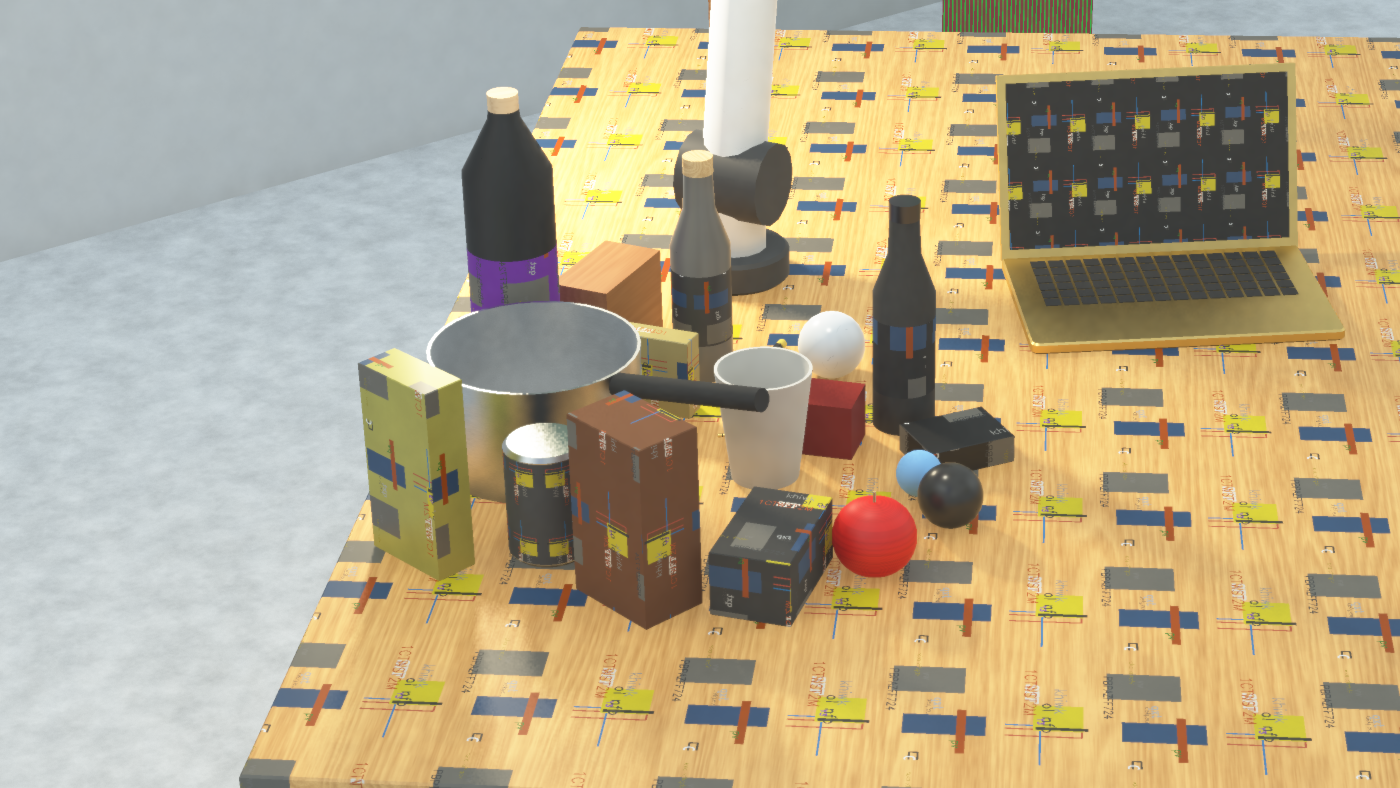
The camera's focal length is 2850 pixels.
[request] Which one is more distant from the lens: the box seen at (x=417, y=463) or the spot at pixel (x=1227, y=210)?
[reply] The spot at pixel (x=1227, y=210)
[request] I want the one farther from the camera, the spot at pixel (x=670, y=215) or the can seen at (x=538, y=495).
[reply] The spot at pixel (x=670, y=215)
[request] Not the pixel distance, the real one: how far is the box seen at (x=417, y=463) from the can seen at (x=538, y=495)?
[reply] Around 11 cm
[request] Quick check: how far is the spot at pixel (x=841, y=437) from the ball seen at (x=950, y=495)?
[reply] Around 18 cm
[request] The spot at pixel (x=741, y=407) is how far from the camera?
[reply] Around 251 cm
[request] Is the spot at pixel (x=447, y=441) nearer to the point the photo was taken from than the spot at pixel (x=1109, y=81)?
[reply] Yes
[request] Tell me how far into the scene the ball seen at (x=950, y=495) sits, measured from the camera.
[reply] Around 253 cm
